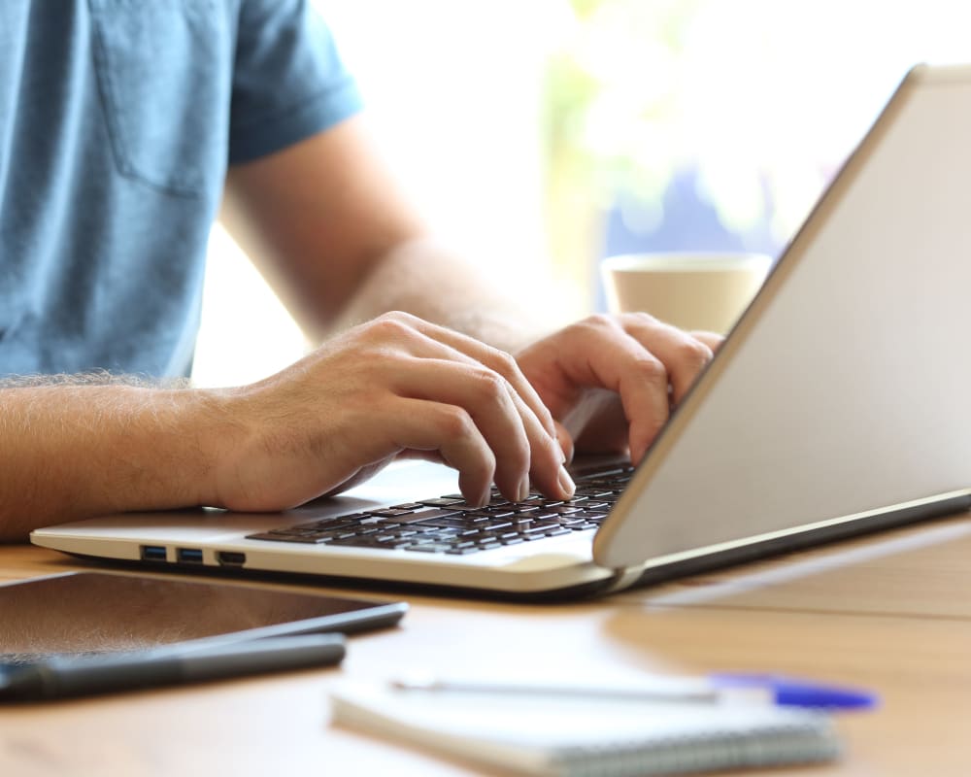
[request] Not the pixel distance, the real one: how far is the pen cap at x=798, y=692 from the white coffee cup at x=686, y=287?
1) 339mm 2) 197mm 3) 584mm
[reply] 3
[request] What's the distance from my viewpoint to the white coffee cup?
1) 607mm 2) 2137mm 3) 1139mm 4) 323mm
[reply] 3
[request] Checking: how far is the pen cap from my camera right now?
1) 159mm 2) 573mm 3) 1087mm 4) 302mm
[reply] 2
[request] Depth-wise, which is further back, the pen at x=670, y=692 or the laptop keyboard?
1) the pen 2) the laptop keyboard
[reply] 2
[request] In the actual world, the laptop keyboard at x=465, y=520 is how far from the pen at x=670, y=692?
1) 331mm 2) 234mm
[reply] 2
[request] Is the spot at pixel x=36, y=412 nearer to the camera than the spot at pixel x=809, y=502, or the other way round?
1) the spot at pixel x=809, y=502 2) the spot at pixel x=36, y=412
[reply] 1
